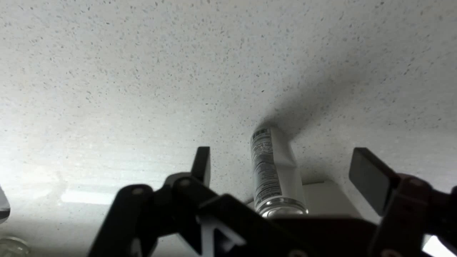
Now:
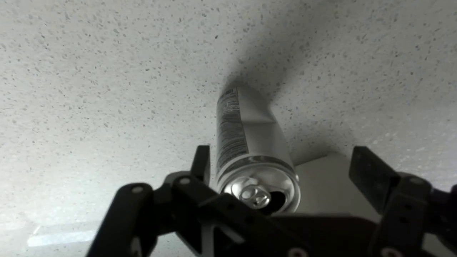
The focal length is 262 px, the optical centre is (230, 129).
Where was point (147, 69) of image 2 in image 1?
[206, 103]
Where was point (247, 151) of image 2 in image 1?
[280, 193]
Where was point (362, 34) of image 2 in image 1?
[368, 106]
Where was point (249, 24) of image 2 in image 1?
[288, 86]
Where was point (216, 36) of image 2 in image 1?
[262, 90]
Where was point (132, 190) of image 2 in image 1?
on the gripper
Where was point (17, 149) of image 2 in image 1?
[94, 140]
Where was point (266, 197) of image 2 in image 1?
hidden
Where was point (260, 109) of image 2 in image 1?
[286, 153]
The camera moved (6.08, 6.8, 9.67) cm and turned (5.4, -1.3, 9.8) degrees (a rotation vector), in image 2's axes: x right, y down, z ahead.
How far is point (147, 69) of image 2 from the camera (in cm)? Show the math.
Same point in image 1: (206, 103)
Lens distortion: small
Without the rotation = (206, 103) rotated by (-5.4, 1.3, -9.8) degrees = (210, 132)
Shift in x = 210 - 147 = 63 px
Pixels from centre = 210 - 230 = -20 px
Depth = (focal length × move right - pixels from centre × move ahead) / shift = (262 × 6.08 - (-20) × 9.67) / 63 = (1592.96 - (-193.4)) / 63 = 1786.36 / 63 = 28.4 cm
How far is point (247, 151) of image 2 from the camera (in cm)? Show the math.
Same point in image 1: (280, 193)
Lens distortion: small
Without the rotation = (280, 193) rotated by (-5.4, 1.3, -9.8) degrees = (300, 210)
Shift in y = 210 - 151 = 59 px
Pixels from centre = 210 - 129 = 81 px
Depth = (focal length × move down - pixels from centre × move ahead) / shift = (262 × 6.8 - 81 × 9.67) / 59 = (1781.6 - 783.27) / 59 = 998.33 / 59 = 16.9 cm
